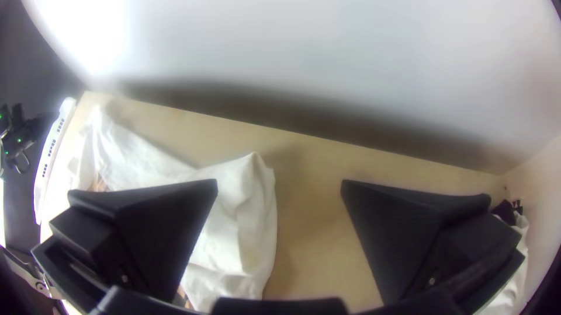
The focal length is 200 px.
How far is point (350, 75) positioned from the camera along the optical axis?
0.279m

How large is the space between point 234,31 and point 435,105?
0.341m

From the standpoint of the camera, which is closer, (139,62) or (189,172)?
(189,172)

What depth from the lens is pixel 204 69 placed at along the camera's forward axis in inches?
14.74

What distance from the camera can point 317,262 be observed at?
0.620 feet

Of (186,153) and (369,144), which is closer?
(186,153)

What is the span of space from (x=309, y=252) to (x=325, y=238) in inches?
0.97

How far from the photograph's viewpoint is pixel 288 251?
19.9cm

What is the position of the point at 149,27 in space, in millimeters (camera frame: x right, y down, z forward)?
(-259, -209, 291)

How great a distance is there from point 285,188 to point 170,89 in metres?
0.446

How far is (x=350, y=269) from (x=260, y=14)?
33.2 cm

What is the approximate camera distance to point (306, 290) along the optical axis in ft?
0.572

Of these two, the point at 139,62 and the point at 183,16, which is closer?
the point at 183,16

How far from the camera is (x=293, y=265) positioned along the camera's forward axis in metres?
0.191

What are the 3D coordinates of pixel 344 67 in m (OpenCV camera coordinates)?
(0.092, -0.097, 0.271)

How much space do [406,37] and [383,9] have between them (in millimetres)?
47

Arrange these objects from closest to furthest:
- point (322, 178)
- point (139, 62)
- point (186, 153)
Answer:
point (322, 178) < point (186, 153) < point (139, 62)

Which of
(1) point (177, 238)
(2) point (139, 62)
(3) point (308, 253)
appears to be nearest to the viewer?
(1) point (177, 238)

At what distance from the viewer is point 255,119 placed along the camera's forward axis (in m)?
0.489

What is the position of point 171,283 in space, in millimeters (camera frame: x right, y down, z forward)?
(-45, 62, 56)

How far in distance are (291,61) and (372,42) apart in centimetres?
12.6

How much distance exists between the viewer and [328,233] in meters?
0.203

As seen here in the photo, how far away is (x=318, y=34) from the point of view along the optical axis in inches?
9.22
